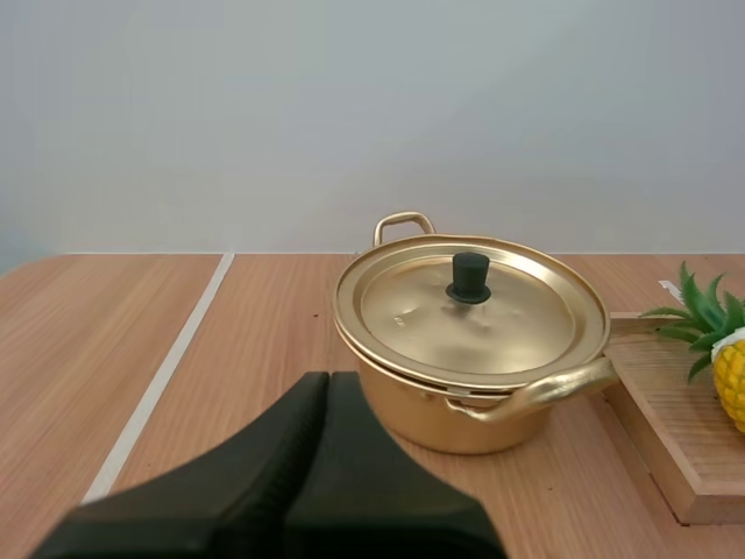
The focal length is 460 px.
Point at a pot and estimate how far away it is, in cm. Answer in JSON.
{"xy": [472, 332], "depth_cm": 25.8}
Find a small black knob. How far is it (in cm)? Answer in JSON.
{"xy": [469, 290], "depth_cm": 27.8}
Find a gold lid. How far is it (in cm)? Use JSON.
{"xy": [541, 323], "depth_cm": 27.0}
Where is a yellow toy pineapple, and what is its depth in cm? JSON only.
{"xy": [712, 326], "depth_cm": 30.5}
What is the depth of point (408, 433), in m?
0.275
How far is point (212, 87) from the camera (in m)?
0.415
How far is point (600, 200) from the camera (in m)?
0.475
